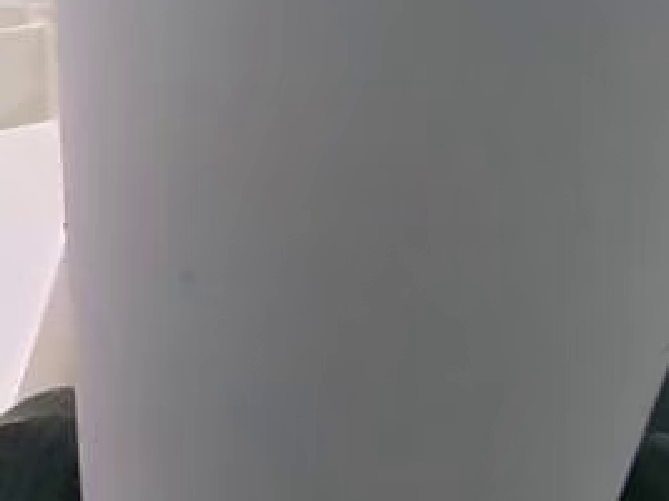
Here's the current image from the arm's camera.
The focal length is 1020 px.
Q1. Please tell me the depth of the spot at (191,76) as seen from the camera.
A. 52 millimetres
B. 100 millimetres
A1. A

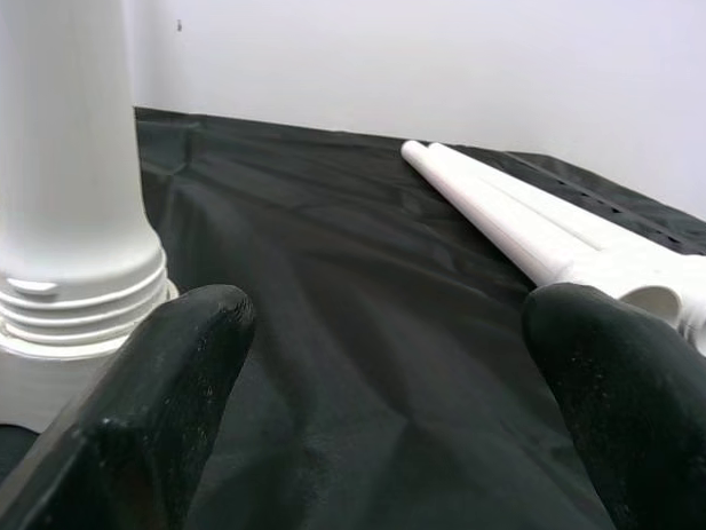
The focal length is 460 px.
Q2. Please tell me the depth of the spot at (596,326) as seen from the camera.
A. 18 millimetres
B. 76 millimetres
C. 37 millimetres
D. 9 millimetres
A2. B

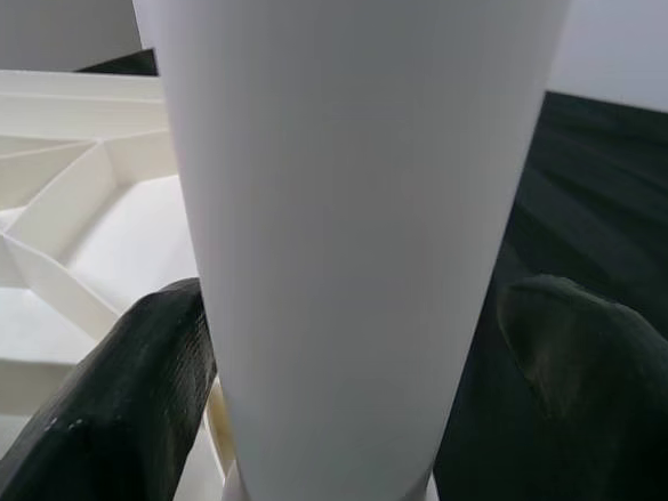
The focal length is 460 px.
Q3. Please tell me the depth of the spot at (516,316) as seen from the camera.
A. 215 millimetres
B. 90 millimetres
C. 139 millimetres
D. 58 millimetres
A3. B

